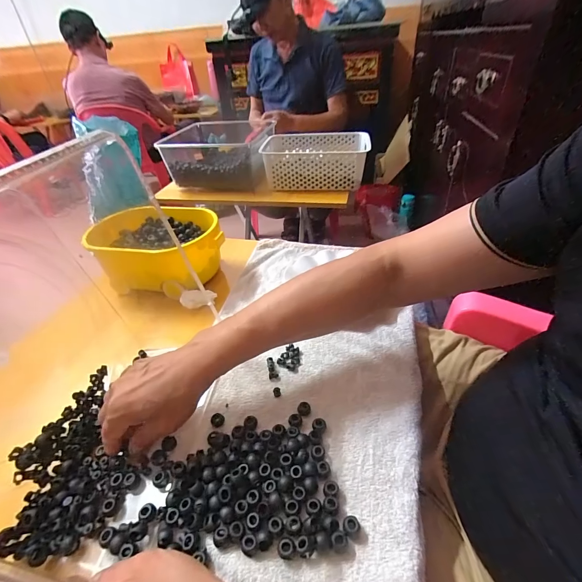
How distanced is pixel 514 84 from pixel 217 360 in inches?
30.12

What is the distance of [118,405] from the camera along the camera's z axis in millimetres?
302

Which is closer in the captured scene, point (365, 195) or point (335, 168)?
point (335, 168)

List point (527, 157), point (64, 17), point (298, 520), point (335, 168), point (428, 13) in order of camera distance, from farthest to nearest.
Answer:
point (64, 17) → point (428, 13) → point (335, 168) → point (527, 157) → point (298, 520)

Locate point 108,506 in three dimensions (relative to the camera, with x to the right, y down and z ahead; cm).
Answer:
(-17.4, 20.5, 30.3)

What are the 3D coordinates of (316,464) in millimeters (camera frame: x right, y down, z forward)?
(26, 176, 323)

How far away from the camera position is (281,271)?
61.5 centimetres

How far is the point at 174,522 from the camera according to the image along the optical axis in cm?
29.3

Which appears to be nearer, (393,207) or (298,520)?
(298,520)

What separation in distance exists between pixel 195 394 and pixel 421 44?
1.730 meters

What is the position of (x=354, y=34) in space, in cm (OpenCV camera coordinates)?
(30.0, -121.3, 150.7)

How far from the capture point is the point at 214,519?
0.951 feet

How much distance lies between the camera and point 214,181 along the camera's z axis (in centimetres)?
99.5

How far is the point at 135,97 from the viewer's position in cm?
175.8

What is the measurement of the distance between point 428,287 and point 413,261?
3.6cm

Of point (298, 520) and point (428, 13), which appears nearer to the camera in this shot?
point (298, 520)

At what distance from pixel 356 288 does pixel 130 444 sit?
302 mm

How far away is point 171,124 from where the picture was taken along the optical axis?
6.947 ft

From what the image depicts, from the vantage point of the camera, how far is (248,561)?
0.888 ft

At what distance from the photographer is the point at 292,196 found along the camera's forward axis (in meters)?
0.923

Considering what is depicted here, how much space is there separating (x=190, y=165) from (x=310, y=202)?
0.374 m

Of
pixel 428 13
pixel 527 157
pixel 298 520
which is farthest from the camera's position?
pixel 428 13

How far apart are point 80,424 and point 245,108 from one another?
185.3cm
